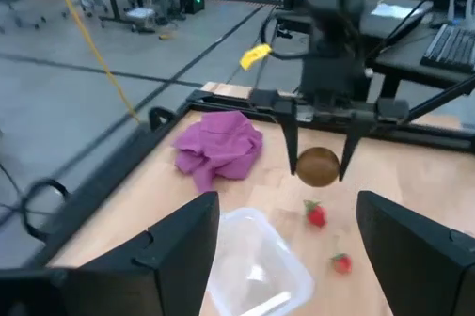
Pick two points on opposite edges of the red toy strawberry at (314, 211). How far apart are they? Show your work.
True size ≈ 4.3 cm
Edges: (313, 201), (317, 226)
Size in pixels = √((317 - 313)² + (226 - 201)²) = 25 px
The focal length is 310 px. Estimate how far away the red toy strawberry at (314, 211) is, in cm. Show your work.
Distance = focal length × true size / size in pixels = 310 × 4.3 / 25 = 53.3 cm
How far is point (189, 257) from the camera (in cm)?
7.5
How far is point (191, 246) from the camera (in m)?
0.076
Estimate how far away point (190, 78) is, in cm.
302.6
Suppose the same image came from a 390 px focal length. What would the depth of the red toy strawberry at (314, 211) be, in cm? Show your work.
Distance = focal length × true size / size in pixels = 390 × 4.3 / 25 = 67.1 cm
